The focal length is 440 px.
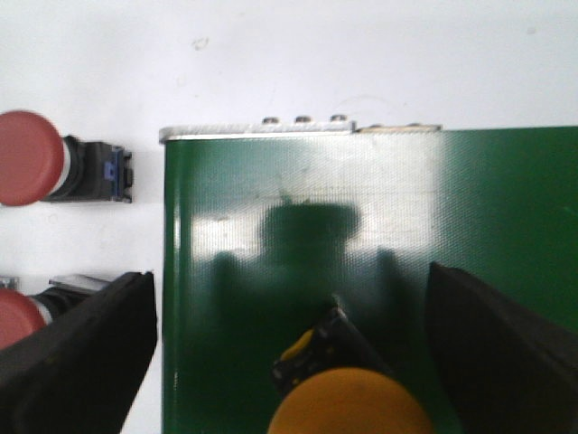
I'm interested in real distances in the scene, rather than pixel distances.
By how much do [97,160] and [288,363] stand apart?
0.137 metres

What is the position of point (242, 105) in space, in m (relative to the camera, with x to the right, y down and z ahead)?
(-0.027, -0.051, 0.249)

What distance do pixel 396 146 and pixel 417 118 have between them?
7.9cm

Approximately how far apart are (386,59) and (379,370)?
177 millimetres

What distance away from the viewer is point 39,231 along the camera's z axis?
249mm

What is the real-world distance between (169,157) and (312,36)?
119mm

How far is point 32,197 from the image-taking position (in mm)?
176

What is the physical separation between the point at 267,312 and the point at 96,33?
0.192 meters

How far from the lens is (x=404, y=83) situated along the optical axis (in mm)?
243

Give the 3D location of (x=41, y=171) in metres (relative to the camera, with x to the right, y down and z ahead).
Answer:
(-0.097, -0.010, 0.175)

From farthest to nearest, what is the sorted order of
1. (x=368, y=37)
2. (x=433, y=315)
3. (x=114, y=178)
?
(x=368, y=37) → (x=114, y=178) → (x=433, y=315)

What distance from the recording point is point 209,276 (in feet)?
0.572

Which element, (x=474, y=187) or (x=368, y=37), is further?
(x=368, y=37)

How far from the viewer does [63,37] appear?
0.846 feet

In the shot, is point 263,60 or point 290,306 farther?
point 263,60

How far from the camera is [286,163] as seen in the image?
17.4 cm

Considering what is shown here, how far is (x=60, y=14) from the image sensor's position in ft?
0.850

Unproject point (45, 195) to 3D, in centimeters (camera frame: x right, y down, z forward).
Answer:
(-9.8, 0.0, 17.9)

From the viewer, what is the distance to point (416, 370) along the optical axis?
0.167 meters

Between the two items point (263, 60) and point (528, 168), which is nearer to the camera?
point (528, 168)

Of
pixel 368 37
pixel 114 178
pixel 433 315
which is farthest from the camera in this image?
pixel 368 37

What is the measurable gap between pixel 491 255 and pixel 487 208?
0.018m

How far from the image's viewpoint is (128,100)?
252 mm
